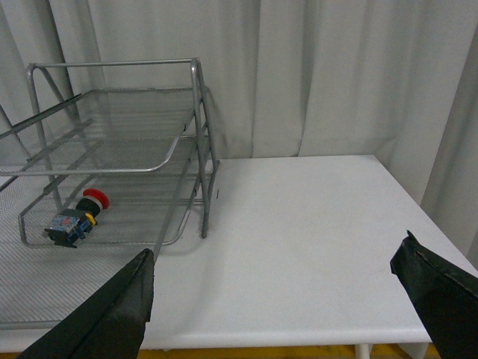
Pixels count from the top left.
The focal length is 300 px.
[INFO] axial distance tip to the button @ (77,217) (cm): 29.1
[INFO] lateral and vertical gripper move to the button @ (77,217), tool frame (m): left: 0.259, down: 0.204
